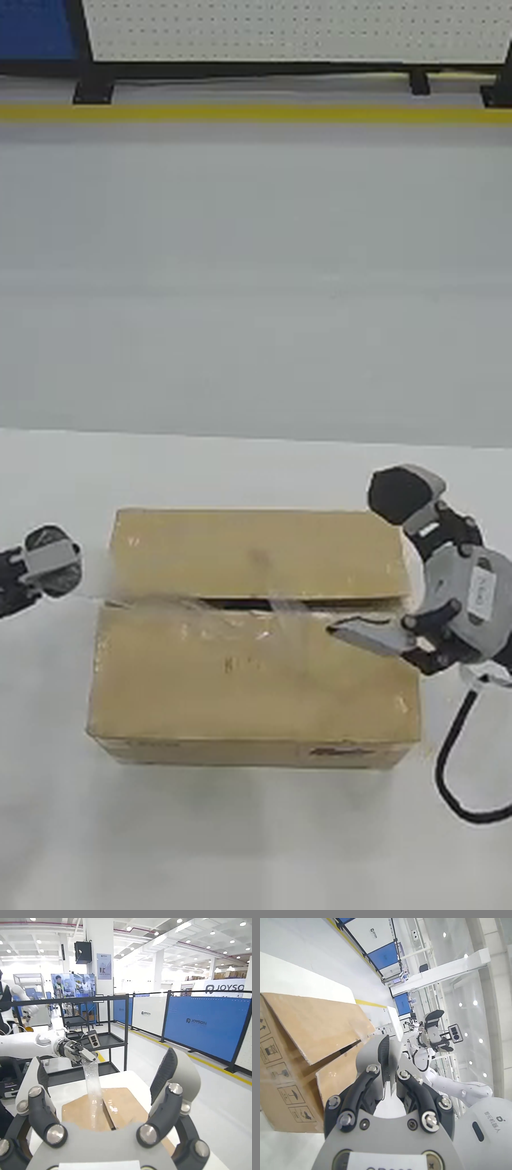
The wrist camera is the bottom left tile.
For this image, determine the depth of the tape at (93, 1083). 37 cm
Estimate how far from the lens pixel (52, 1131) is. 6 cm
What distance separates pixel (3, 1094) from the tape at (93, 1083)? 139 cm
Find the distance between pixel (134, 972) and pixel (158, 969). 102 cm
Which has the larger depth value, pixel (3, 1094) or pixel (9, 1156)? Pixel (3, 1094)
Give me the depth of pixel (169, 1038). 303 cm
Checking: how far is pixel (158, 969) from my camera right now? 535 cm
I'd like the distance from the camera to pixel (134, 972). 566 cm
